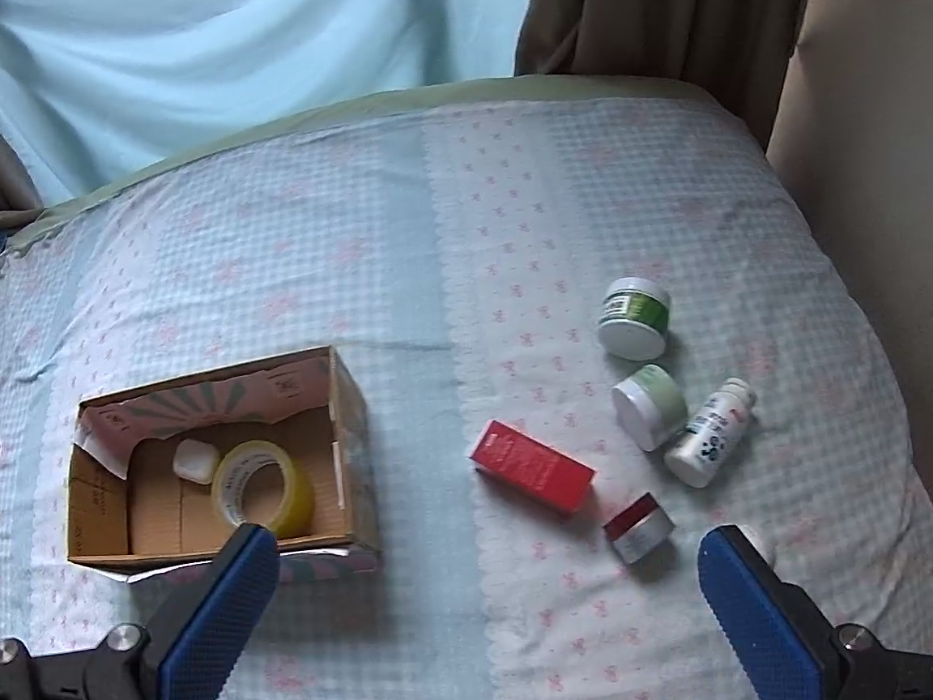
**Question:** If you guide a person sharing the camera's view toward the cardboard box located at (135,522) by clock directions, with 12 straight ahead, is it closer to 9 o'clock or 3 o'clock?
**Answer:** 9 o'clock

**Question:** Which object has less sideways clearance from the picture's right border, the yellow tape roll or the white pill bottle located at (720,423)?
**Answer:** the white pill bottle

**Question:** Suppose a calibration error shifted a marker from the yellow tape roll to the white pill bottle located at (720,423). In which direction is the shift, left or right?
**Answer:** right

